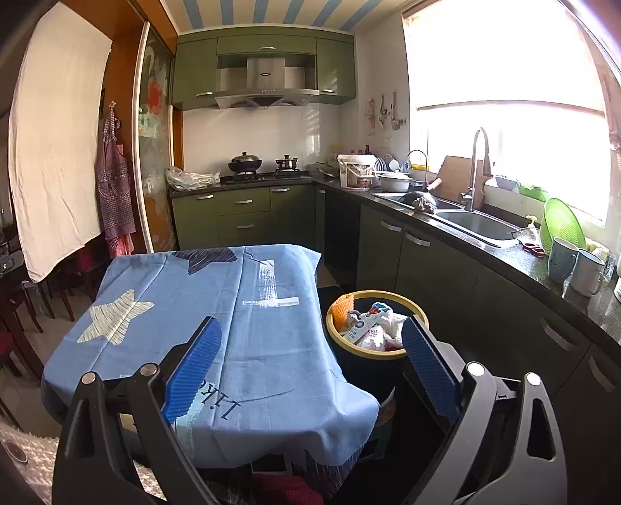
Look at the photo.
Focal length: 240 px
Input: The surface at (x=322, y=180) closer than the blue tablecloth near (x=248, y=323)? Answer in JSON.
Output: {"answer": false}
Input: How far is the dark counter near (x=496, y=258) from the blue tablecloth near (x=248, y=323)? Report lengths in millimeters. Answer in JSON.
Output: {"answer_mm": 610}
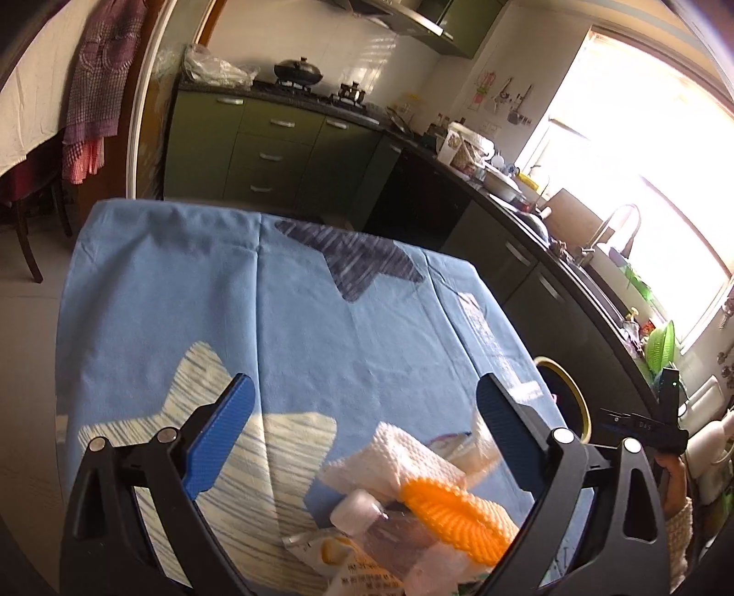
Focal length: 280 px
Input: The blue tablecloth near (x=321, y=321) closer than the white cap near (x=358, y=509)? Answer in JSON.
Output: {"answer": false}
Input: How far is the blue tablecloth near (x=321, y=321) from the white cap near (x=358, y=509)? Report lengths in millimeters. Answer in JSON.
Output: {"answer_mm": 194}
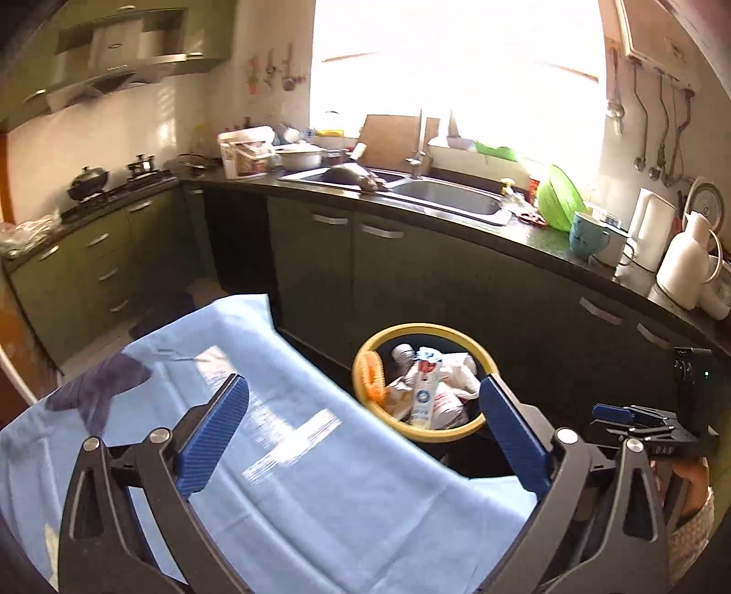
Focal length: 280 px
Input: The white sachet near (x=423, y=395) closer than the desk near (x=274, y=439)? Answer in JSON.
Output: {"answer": false}
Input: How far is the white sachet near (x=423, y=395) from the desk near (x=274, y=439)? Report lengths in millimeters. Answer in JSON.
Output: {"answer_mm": 206}
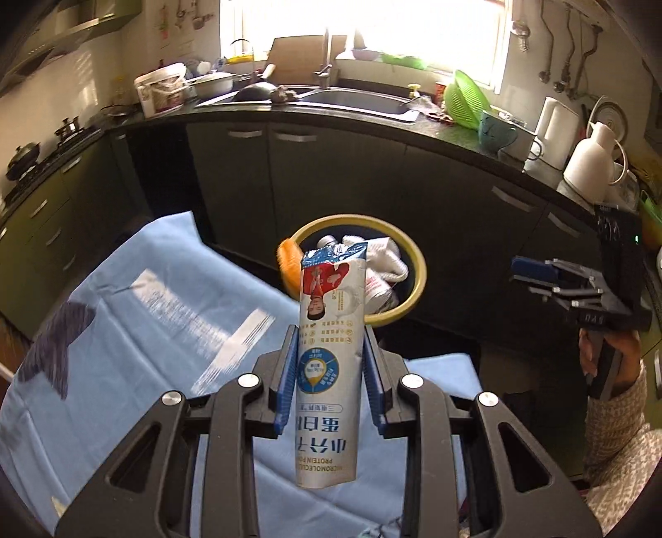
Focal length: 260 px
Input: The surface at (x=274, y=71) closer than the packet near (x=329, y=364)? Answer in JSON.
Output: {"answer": false}
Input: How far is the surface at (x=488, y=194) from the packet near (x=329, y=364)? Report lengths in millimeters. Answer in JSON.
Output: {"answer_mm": 625}
